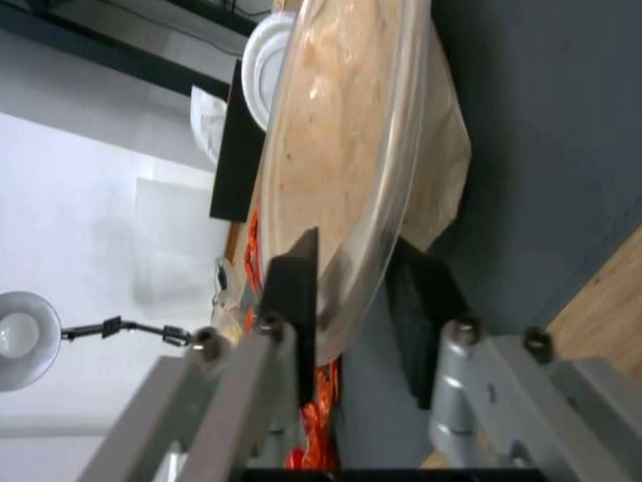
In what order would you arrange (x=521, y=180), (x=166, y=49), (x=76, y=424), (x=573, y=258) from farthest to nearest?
(x=76, y=424) → (x=166, y=49) → (x=521, y=180) → (x=573, y=258)

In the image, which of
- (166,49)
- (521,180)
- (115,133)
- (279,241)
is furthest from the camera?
(166,49)

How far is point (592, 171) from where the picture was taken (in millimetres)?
107

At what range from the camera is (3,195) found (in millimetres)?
691

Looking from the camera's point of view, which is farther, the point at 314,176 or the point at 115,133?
the point at 115,133

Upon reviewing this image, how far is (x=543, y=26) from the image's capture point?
12.9 cm

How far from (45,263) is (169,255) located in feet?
0.918

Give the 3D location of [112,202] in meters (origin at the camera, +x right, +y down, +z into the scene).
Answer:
(-0.475, -0.065, 0.752)

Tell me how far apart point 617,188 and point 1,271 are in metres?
1.086

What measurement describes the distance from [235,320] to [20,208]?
1.828 feet

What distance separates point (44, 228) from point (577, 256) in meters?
0.956

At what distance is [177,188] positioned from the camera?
72.8cm

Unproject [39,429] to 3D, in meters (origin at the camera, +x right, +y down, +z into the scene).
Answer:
(-0.886, 0.443, 1.036)

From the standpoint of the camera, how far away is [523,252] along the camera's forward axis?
12.7 cm

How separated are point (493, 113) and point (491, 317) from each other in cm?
6.8

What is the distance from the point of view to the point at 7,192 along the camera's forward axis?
0.689m

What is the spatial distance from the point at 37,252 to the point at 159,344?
37.2 cm

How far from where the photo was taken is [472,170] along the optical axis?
0.156 m

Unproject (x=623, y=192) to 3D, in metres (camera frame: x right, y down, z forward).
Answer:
(0.092, -0.011, 0.099)

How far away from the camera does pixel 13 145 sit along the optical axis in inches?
25.42

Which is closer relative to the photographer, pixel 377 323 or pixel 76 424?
pixel 377 323

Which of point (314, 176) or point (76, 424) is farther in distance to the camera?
point (76, 424)

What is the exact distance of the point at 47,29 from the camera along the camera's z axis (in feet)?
2.171
